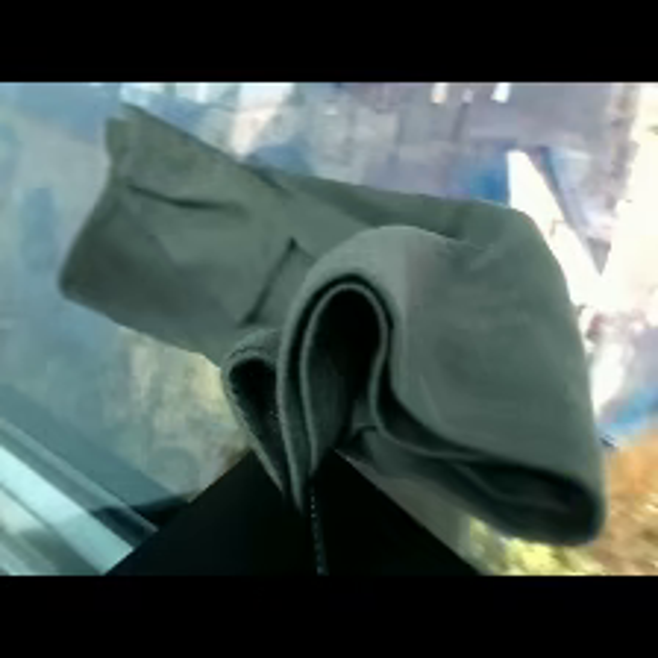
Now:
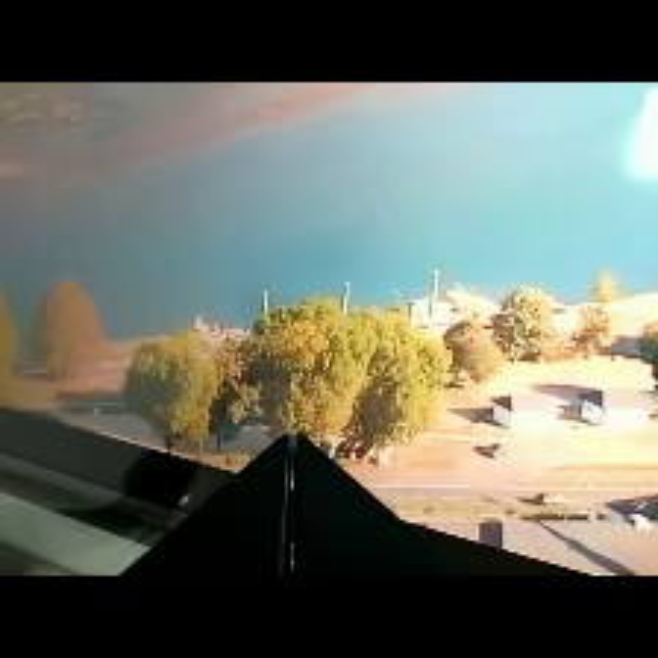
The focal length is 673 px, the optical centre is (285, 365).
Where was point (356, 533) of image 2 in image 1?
on the gripper
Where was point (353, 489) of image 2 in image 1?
on the gripper
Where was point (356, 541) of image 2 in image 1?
on the gripper
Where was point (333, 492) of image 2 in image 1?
on the gripper
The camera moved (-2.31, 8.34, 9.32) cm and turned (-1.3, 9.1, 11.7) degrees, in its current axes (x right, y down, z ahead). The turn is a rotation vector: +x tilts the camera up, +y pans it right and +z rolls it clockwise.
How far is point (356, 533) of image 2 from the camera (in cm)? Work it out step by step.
In image 1: it moves with the camera, so can't triangulate
Estimated depth ≈ 13.7 cm
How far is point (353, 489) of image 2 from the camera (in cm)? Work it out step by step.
In image 1: it moves with the camera, so can't triangulate
Estimated depth ≈ 16.1 cm
